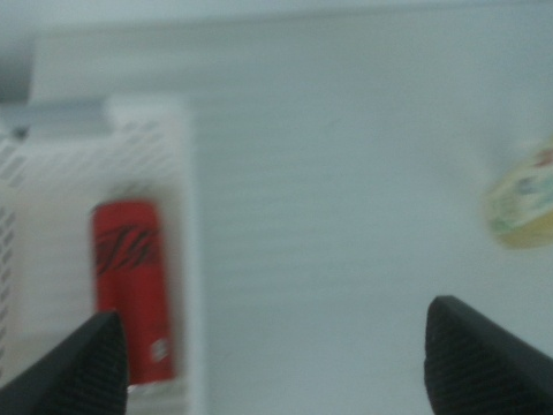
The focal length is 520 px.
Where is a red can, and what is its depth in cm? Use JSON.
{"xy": [128, 241], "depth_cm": 40.7}
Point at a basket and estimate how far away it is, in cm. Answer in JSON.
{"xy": [15, 167], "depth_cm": 39.0}
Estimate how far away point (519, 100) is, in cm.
50.4
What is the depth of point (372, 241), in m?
0.46
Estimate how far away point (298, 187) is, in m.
0.48
